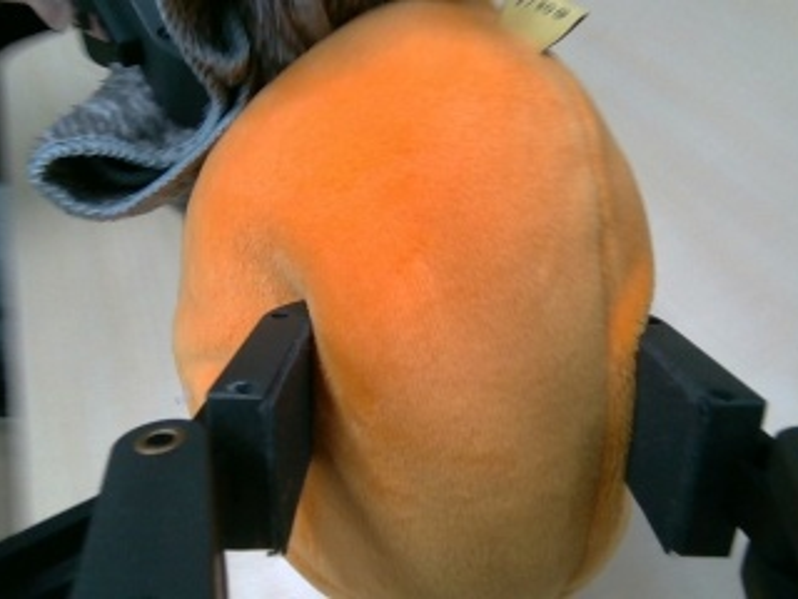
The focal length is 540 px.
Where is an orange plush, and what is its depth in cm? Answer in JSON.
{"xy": [417, 195], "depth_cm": 7.9}
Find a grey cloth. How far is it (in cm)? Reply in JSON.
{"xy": [115, 163], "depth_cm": 12.3}
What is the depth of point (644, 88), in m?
0.270
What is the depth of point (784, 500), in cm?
5.8
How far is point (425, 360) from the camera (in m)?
0.074
